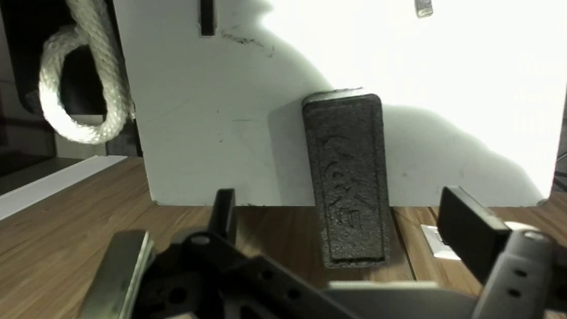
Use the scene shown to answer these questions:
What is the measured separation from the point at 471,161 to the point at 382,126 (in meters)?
0.072

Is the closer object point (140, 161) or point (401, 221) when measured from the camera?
point (401, 221)

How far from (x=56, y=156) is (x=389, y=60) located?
148.4 cm

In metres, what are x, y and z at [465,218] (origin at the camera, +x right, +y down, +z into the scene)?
(0.067, 0.022, 0.141)

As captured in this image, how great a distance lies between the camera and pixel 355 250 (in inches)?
10.82

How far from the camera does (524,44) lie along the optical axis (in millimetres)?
239

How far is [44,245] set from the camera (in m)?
0.746

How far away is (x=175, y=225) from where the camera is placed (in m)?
0.853

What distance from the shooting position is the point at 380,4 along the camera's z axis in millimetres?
245

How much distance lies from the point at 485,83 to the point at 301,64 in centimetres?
12.1

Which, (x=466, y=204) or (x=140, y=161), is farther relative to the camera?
(x=140, y=161)

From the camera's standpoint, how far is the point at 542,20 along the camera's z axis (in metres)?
0.234

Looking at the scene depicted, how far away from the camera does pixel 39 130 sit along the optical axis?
4.542ft

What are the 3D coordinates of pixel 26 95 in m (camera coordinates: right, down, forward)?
(-0.252, -0.063, 0.363)

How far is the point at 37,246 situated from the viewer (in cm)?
74.0

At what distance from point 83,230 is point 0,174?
636 millimetres

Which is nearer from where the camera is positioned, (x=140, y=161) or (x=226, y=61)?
(x=226, y=61)
